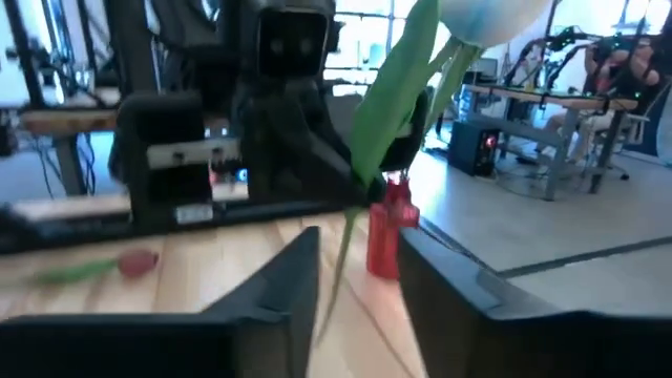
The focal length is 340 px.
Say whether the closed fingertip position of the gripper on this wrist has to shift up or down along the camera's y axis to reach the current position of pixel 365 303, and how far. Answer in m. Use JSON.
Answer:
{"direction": "down", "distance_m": 0.112}

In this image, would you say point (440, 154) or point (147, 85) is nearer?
point (147, 85)

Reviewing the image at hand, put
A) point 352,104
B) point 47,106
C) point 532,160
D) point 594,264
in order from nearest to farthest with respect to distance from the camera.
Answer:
point 352,104, point 47,106, point 594,264, point 532,160

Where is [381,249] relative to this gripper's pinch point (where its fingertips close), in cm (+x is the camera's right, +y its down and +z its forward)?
(4.8, 5.9, 30.7)

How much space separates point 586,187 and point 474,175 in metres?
0.981

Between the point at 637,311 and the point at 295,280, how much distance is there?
2.193 metres

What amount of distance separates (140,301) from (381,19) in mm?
4907

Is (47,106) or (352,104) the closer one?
(352,104)

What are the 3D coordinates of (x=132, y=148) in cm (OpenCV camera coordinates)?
(-9.7, -1.8, 16.3)

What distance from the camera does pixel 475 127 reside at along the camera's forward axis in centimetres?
323.4

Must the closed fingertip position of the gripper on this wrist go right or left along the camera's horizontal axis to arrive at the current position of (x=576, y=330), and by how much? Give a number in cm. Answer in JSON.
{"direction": "right", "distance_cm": 1.9}

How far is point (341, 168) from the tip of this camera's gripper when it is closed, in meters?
0.053

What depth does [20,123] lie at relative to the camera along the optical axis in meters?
1.298

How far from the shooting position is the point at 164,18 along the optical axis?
326mm

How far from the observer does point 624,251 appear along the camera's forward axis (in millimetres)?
2114

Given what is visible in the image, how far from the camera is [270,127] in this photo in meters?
0.178

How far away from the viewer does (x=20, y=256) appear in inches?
17.16

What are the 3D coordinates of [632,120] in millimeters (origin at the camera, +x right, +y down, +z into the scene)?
(2552, -557, 2882)

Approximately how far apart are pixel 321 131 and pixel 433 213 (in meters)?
2.468

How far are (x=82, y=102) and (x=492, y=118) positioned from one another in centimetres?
324.8

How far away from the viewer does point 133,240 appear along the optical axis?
48.2cm

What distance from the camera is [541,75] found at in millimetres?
3184

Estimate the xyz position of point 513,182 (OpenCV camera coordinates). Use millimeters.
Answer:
(1691, -32, 3188)

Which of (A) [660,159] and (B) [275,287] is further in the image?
(A) [660,159]

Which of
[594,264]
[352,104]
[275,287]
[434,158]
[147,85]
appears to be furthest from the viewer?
[434,158]

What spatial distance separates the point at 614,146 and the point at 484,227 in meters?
1.624

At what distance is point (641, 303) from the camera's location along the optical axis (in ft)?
5.429
